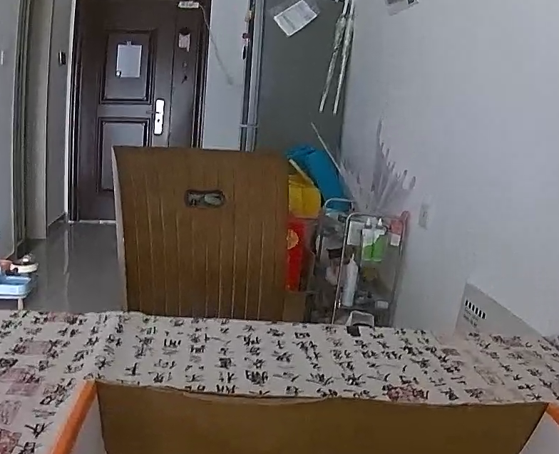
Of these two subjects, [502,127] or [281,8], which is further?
[281,8]

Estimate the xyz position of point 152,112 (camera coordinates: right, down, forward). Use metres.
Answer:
(-1.079, -1.031, 4.556)

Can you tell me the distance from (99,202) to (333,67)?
2.54 meters

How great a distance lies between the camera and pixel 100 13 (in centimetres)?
429.5

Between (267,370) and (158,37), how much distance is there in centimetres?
445.8

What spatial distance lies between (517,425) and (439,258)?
1.51 metres

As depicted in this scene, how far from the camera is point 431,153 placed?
6.311ft

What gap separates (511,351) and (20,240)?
11.106ft

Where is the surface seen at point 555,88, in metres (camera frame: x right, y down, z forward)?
(0.700, -0.378, 1.200)

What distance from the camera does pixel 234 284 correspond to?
1.17 meters

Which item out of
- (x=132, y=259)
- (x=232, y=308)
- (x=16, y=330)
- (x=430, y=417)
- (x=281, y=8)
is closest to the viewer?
(x=430, y=417)

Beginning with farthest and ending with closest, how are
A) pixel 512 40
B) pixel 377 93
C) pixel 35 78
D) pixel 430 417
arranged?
pixel 35 78 > pixel 377 93 > pixel 512 40 > pixel 430 417

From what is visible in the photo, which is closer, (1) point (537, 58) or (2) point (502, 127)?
(1) point (537, 58)

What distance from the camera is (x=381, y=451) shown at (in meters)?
0.34

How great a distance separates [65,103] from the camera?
166.93 inches

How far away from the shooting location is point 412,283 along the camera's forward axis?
6.602 ft

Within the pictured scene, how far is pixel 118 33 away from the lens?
4.36 meters

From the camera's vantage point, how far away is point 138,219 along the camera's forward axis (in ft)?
3.51

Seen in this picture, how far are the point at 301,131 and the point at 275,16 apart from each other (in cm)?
68.6

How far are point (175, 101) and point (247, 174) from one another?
3.62 metres

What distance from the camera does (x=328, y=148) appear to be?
3.08 metres

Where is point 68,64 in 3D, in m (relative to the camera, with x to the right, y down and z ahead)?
(-1.748, -1.476, 4.234)
